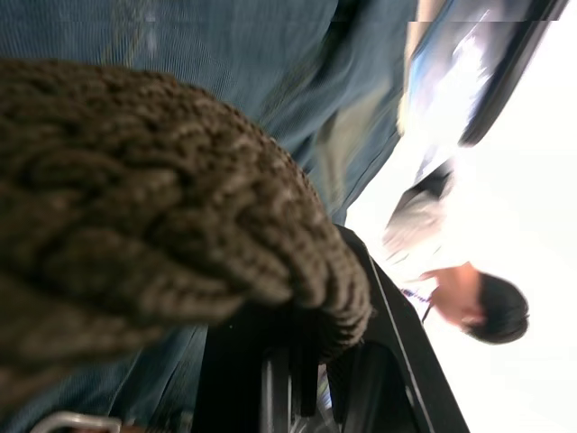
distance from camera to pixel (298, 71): 204 millimeters
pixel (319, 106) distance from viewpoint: 233 millimeters
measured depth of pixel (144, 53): 129 millimeters
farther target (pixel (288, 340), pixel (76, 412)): pixel (76, 412)
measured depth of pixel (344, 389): 64 millimeters
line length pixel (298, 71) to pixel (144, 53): 99 millimeters
